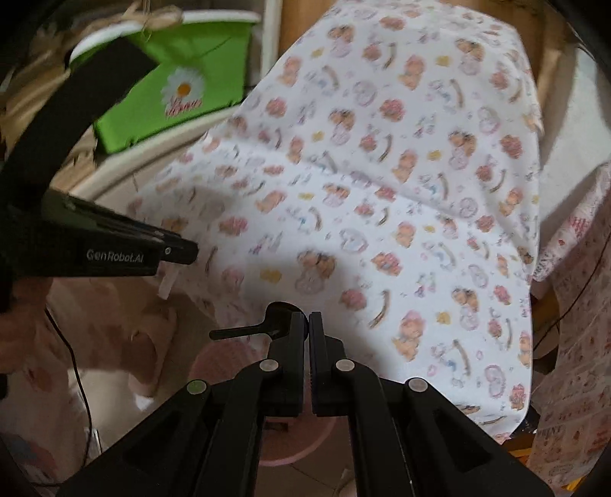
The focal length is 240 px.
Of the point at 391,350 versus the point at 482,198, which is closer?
the point at 391,350

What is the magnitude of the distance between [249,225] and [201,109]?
42.1 cm

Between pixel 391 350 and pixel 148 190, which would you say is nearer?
pixel 391 350

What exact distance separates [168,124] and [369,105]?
42.6 cm

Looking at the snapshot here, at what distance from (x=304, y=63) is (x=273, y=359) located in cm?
34.7

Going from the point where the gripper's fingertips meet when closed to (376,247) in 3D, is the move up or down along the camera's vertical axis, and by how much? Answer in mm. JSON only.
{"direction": "up", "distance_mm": 47}

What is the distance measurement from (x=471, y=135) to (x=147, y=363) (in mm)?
772

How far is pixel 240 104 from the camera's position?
1.761 feet

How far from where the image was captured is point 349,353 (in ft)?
0.564

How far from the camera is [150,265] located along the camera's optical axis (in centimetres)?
9.0

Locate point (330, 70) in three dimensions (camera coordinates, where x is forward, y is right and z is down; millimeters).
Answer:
(241, 34, -252)

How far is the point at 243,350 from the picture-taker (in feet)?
1.406

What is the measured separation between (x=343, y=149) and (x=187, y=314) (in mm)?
590

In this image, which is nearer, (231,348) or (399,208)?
(399,208)

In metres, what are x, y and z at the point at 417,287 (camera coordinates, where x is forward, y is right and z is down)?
(0.214, 0.113, 0.030)

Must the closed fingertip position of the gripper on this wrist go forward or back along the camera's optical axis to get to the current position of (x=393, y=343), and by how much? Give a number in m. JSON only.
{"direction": "forward", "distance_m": 0.045}

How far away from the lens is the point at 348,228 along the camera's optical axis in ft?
0.859

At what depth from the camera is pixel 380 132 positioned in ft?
0.885

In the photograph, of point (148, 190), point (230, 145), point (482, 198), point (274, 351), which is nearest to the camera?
point (274, 351)

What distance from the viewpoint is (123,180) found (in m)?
0.337

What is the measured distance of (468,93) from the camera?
0.179 meters

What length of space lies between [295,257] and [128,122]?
0.447m

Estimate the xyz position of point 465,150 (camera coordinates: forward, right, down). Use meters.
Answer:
(0.228, 0.206, -0.138)

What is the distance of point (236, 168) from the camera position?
0.332 metres

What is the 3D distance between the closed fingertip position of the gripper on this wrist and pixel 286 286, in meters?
0.077

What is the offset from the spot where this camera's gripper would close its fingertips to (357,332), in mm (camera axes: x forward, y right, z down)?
(52, 41, 24)

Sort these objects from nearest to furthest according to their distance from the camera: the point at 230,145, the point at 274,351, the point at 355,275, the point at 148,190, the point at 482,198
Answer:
the point at 274,351, the point at 355,275, the point at 482,198, the point at 148,190, the point at 230,145
